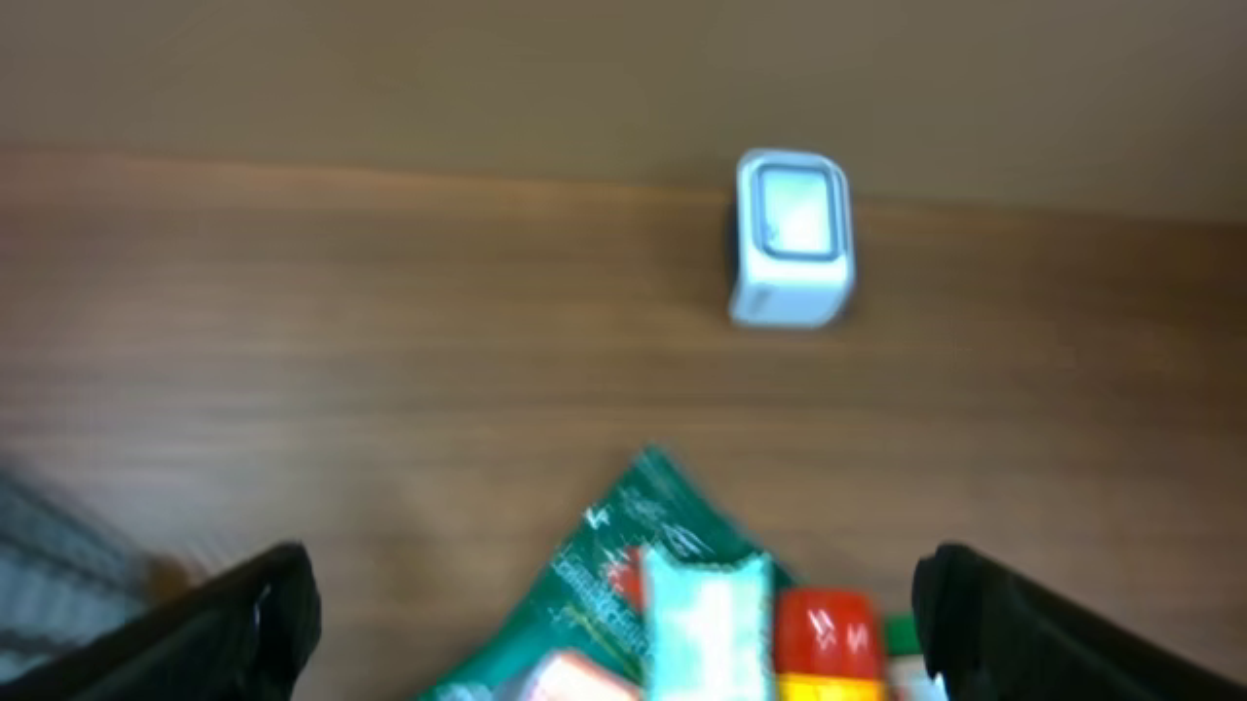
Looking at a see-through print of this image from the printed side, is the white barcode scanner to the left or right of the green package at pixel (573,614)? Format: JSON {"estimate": "right"}
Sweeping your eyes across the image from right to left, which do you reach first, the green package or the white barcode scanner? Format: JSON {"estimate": "the white barcode scanner"}
